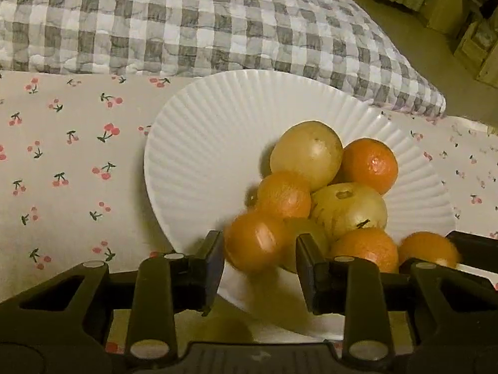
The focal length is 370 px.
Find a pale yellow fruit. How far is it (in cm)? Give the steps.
Position in the image: (308, 149)
Edge pixels: (279, 139), (339, 167)
Apparent size = √((339 - 279)² + (167 - 139)²) = 66 px
Actual size ≈ 4.3 cm
Distance from the camera = focal length · actual size / apparent size = 370 · 4.3 / 66 = 24.1 cm
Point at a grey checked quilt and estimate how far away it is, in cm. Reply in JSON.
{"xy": [53, 11], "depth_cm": 26.5}
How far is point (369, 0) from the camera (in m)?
2.101
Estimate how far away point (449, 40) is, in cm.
205.4
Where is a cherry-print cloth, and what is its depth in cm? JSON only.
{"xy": [6, 180], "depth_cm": 20.6}
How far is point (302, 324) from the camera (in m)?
0.154
